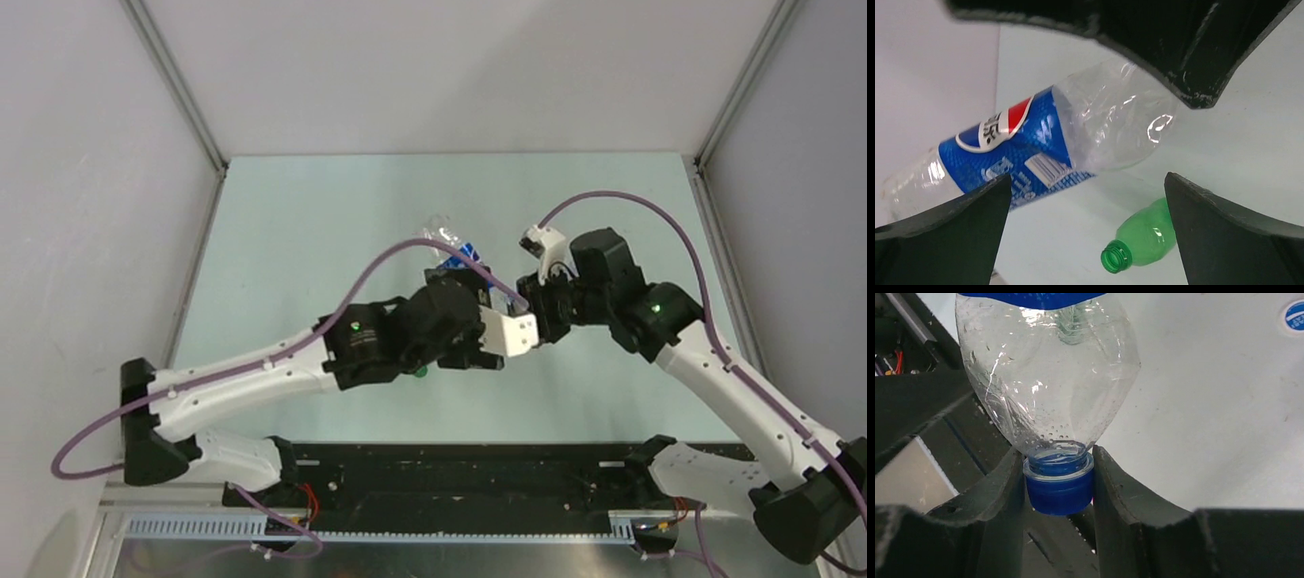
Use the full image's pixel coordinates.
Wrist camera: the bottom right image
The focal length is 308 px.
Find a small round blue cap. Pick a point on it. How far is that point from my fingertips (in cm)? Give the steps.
Where the fingertips would meet: at (1060, 450), depth ≈ 14.9 cm
Small round blue cap: at (1297, 316), depth ≈ 26.8 cm
Forward = object depth − fingertip depth = 26.8 − 14.9 = 11.9 cm
Right of the fingertips ≈ 20.8 cm
Down from the fingertips ≈ -10.5 cm
Total distance = √(forward² + right² + down²) = √(11.9² + 20.8² + (-10.5)²) = 26.2 cm
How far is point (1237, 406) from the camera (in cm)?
29.8
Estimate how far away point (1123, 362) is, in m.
0.117
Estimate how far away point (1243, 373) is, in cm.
29.5
